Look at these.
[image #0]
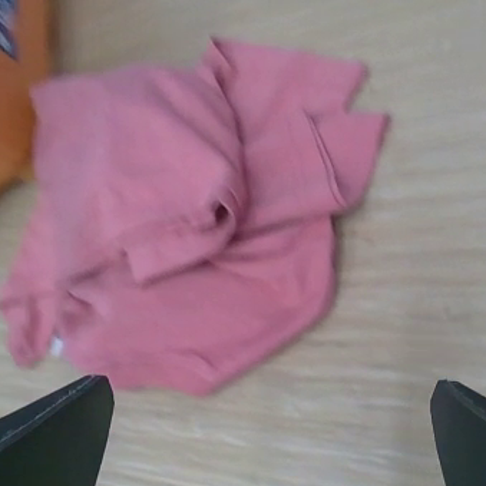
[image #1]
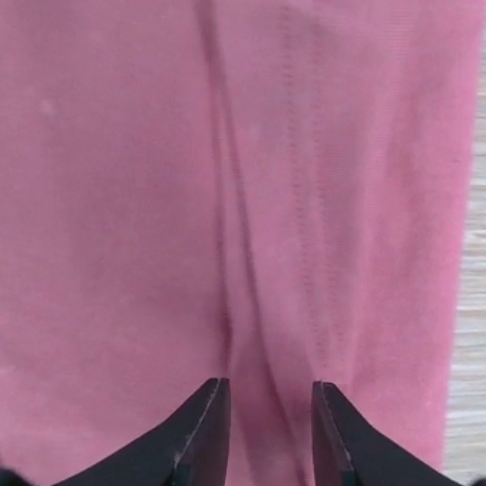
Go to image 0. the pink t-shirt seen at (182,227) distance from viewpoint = 37.5 cm
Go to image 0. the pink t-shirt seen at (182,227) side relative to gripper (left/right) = left
